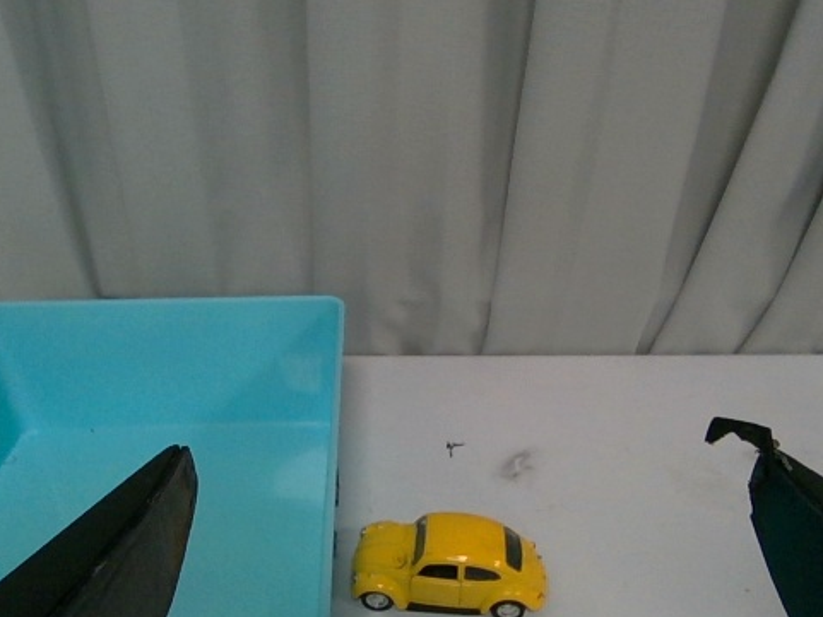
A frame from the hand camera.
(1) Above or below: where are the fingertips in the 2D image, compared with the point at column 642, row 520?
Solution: above
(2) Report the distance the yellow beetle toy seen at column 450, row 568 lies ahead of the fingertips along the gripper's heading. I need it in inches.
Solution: 6.3
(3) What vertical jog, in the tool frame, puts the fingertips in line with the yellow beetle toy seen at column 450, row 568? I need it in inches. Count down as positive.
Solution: 8.8
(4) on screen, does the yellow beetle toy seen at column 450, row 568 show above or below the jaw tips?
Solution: below
